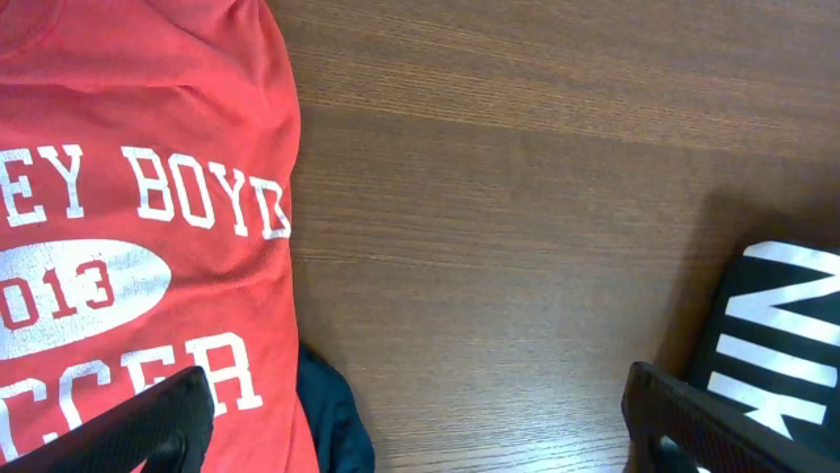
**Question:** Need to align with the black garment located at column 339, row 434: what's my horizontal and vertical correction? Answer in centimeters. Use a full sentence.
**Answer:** For a straight-on approach to the black garment located at column 339, row 434, shift the end effector 5.5 cm to the left and 17.4 cm down.

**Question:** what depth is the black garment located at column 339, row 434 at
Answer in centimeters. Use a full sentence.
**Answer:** The photo places the black garment located at column 339, row 434 at a depth of 28.8 cm.

